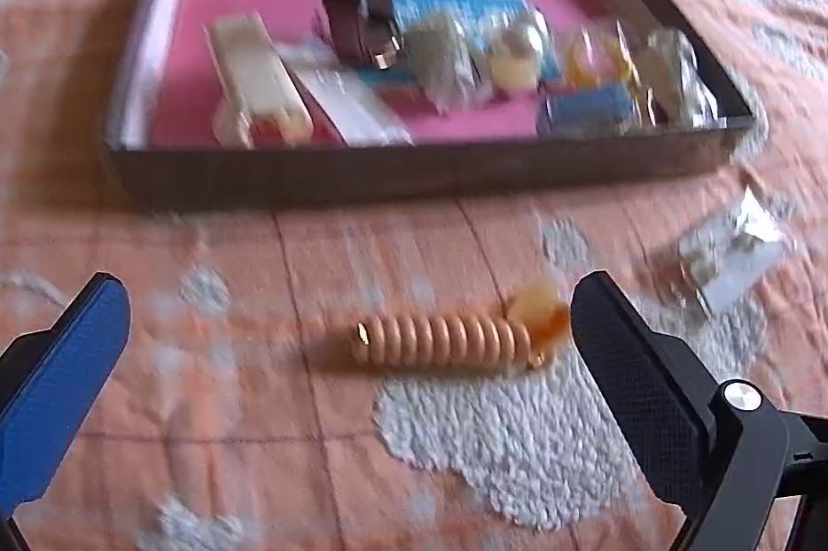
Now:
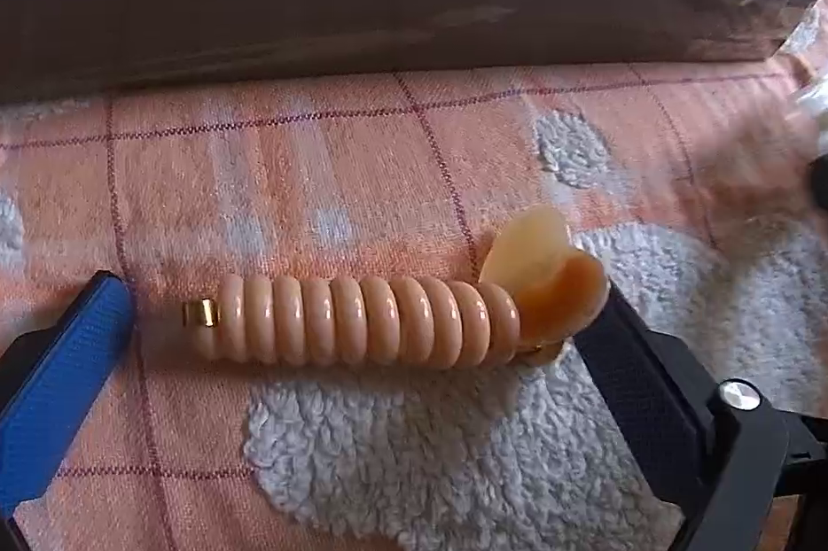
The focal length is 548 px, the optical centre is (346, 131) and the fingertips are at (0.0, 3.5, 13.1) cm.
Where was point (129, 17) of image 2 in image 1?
[290, 166]
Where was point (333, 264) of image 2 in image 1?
[424, 311]
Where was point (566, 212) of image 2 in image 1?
[559, 282]
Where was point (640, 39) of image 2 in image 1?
[616, 169]
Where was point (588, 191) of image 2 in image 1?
[573, 270]
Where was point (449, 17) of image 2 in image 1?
[490, 166]
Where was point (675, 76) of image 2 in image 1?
[642, 191]
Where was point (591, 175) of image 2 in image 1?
[576, 261]
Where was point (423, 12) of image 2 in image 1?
[473, 164]
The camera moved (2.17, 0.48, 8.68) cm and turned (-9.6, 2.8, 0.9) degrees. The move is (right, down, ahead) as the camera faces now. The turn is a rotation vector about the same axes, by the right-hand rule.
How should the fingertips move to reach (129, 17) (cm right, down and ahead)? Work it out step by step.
Same point in image 1: (290, 166)
Lens distortion: too large to triangulate
Depth ≈ 11.3 cm
Right of the camera ≈ -4.8 cm
Down from the camera ≈ -2.5 cm
Offset = (right, down, depth) - fingertips = (-4.8, -2.5, 11.3) - (0.0, 3.5, 13.1) = (-4.8, -6.0, -1.8) cm
Between the fingers? no
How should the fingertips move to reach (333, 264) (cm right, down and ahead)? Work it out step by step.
Same point in image 1: (424, 311)
Lens distortion: too large to triangulate
Depth ≈ 11.3 cm
Right of the camera = (x - centre x) × depth / focal length = (333 - 346) × 11.3 / 548 = -0.3 cm
Down from the camera = (y - centre y) × depth / focal length = (264 - 131) × 11.3 / 548 = 2.7 cm
Offset = (right, down, depth) - fingertips = (-0.3, 2.7, 11.3) - (0.0, 3.5, 13.1) = (-0.3, -0.8, -1.8) cm
Between the fingers? maybe
